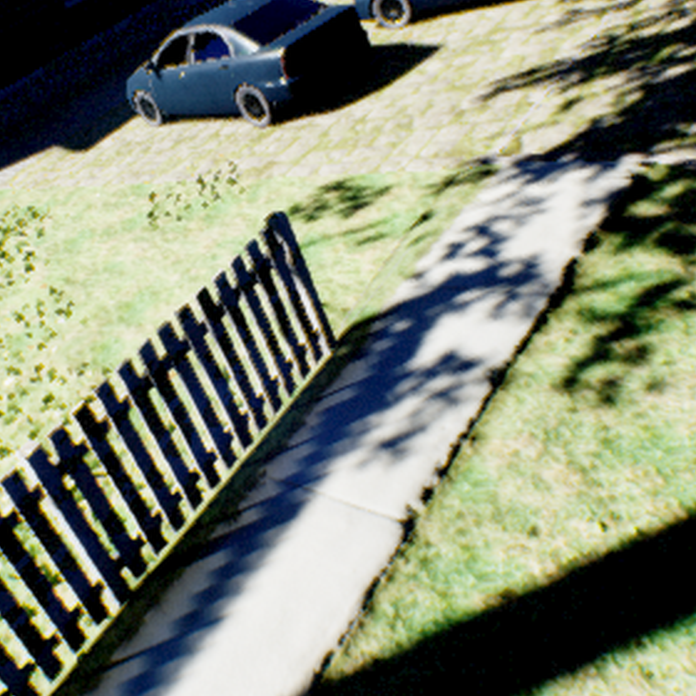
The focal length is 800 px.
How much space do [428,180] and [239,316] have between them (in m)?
3.71

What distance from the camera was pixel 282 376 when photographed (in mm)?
6026

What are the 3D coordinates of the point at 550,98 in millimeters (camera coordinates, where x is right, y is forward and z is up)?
(2228, 9224, 2867)

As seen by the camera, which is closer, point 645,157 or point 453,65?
point 645,157

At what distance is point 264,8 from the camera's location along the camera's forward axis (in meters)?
11.3

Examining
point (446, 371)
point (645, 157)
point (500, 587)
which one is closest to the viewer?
point (500, 587)

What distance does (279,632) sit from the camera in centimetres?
448

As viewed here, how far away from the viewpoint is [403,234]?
25.4 ft

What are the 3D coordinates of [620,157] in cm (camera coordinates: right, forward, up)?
(236, 746, 174)

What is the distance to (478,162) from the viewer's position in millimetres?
8484

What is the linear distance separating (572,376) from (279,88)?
23.3ft

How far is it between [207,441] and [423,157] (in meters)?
4.50

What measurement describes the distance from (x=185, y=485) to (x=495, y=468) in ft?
6.44

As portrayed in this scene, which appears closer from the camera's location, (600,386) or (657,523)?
(657,523)

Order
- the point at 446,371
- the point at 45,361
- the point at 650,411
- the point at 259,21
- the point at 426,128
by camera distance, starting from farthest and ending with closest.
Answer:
1. the point at 259,21
2. the point at 426,128
3. the point at 45,361
4. the point at 446,371
5. the point at 650,411

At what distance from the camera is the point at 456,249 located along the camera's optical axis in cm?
704

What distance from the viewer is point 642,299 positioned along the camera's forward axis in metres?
5.82

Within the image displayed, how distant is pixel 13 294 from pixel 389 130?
17.1ft

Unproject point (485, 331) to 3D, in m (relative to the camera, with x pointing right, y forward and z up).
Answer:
(0.95, 6.02, 0.16)

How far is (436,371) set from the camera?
19.2 ft

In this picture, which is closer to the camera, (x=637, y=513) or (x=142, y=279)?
(x=637, y=513)

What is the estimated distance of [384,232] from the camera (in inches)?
311

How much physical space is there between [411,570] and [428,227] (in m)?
3.76
